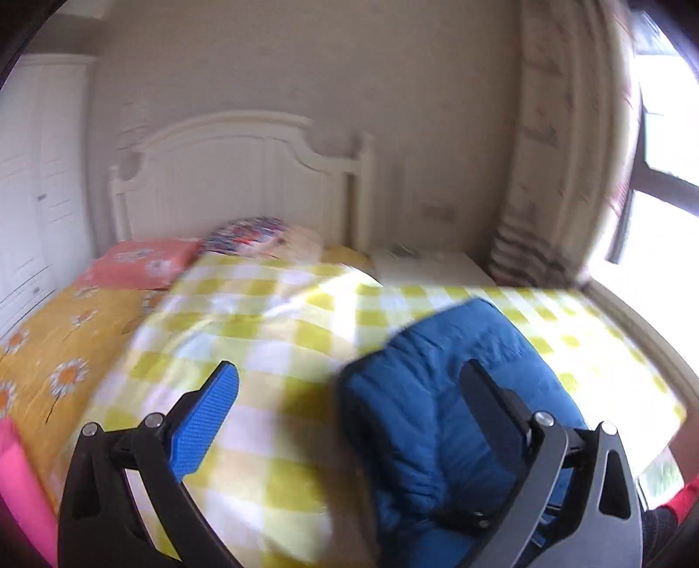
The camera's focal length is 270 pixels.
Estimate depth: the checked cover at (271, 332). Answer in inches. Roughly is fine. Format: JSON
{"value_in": 14}
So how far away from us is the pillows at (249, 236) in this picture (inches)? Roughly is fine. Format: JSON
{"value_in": 37}
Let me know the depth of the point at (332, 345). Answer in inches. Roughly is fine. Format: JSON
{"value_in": 16}
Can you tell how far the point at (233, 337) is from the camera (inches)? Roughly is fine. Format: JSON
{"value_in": 14}
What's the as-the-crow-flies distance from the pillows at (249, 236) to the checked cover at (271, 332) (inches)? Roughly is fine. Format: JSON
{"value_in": 27}
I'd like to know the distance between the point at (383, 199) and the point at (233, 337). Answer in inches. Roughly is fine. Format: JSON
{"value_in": 42}
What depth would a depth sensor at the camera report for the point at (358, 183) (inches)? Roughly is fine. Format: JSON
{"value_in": 46}
